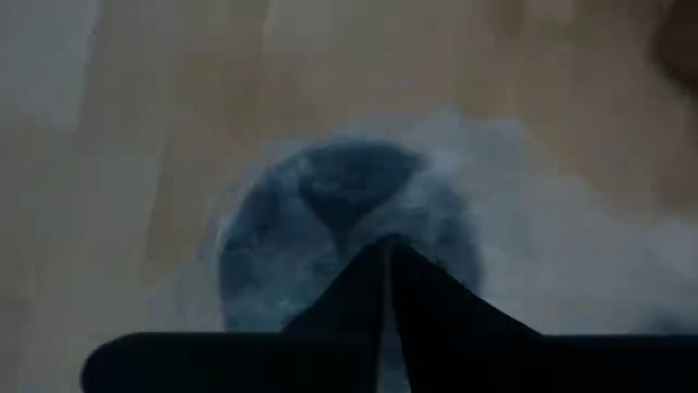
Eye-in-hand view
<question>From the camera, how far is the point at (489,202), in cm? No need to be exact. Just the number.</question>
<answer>24</answer>
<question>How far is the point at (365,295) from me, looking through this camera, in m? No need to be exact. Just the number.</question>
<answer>0.07</answer>
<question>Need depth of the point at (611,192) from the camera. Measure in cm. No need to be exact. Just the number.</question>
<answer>27</answer>
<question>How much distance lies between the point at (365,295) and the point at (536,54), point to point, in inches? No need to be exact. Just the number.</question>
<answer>10</answer>
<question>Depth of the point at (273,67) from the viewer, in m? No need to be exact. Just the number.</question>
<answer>0.21</answer>
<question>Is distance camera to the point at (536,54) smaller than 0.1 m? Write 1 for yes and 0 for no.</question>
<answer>0</answer>
